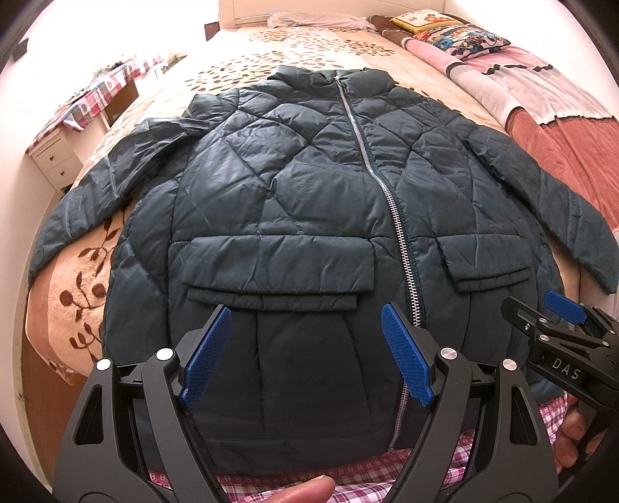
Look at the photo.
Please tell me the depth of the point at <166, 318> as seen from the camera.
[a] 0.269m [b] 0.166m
[b]
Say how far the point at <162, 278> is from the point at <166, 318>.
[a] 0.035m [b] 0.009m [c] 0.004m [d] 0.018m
[a]
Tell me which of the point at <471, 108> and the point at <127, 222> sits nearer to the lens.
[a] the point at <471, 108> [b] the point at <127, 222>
[b]
